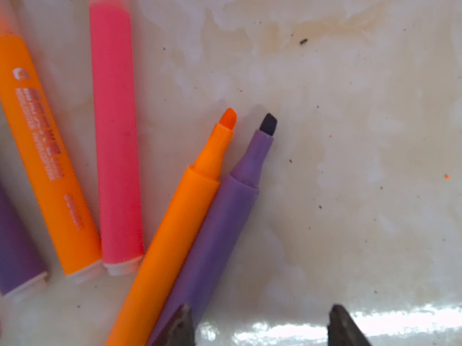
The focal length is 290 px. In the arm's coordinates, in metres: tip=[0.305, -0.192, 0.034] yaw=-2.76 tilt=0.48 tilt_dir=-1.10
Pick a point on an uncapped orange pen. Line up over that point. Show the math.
Uncapped orange pen: at (159, 256)
Spot straight below the gripper: (259, 286)
Gap right in the picture ≈ -0.037 m
Gap up in the picture ≈ 0.015 m
Picture right, in the arm's axes = (cos(yaw), sin(yaw)) = (cos(-2.76), sin(-2.76)) = (-0.928, -0.372)
Picture up, in the arm's axes = (-sin(yaw), cos(yaw)) = (0.372, -0.928)
Move = gap right × picture right + gap up × picture up = -0.037 × (-0.928, -0.372) + 0.015 × (0.372, -0.928) = (0.040, 0.000) m
Goal = tip + move = (0.305, -0.192) + (0.040, 0.000) = (0.345, -0.192) m
Length of the move = √(0.040² + 0.000²) = 0.040 m
Lined up to begin with (within 0.02 m)? 0.040 ≥ 0.02, so no
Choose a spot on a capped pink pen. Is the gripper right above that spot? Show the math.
Capped pink pen: at (116, 134)
Spot straight below the gripper: (259, 286)
Gap right in the picture ≈ -0.055 m
Gap up in the picture ≈ 0.059 m
Picture right, in the arm's axes = (cos(yaw), sin(yaw)) = (cos(-2.76), sin(-2.76)) = (-0.928, -0.372)
Picture up, in the arm's axes = (-sin(yaw), cos(yaw)) = (0.372, -0.928)
Move = gap right × picture right + gap up × picture up = -0.055 × (-0.928, -0.372) + 0.059 × (0.372, -0.928) = (0.073, -0.034) m
Goal = tip + move = (0.305, -0.192) + (0.073, -0.034) = (0.378, -0.226) m
Length of the move = √(0.073² + (-0.034)²) = 0.081 m
Lined up (within 0.02 m)? 0.081 ≥ 0.02, so no
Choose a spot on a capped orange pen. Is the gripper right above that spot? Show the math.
Capped orange pen: at (42, 165)
Spot straight below the gripper: (259, 286)
Gap right in the picture ≈ -0.083 m
Gap up in the picture ≈ 0.047 m
Picture right, in the arm's axes = (cos(yaw), sin(yaw)) = (cos(-2.76), sin(-2.76)) = (-0.928, -0.372)
Picture up, in the arm's axes = (-sin(yaw), cos(yaw)) = (0.372, -0.928)
Move = gap right × picture right + gap up × picture up = -0.083 × (-0.928, -0.372) + 0.047 × (0.372, -0.928) = (0.095, -0.013) m
Goal = tip + move = (0.305, -0.192) + (0.095, -0.013) = (0.400, -0.205) m
Length of the move = √(0.095² + (-0.013)²) = 0.096 m
Lined up (within 0.02 m)? 0.096 ≥ 0.02, so no
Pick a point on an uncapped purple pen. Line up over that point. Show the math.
Uncapped purple pen: at (220, 228)
Spot straight below the gripper: (259, 286)
Gap right in the picture ≈ -0.014 m
Gap up in the picture ≈ 0.025 m
Picture right, in the arm's axes = (cos(yaw), sin(yaw)) = (cos(-2.76), sin(-2.76)) = (-0.928, -0.372)
Picture up, in the arm's axes = (-sin(yaw), cos(yaw)) = (0.372, -0.928)
Move = gap right × picture right + gap up × picture up = -0.014 × (-0.928, -0.372) + 0.025 × (0.372, -0.928) = (0.022, -0.018) m
Goal = tip + move = (0.305, -0.192) + (0.022, -0.018) = (0.327, -0.210) m
Length of the move = √(0.022² + (-0.018)²) = 0.028 m
Lined up to begin with (within 0.02 m)? 0.028 ≥ 0.02, so no
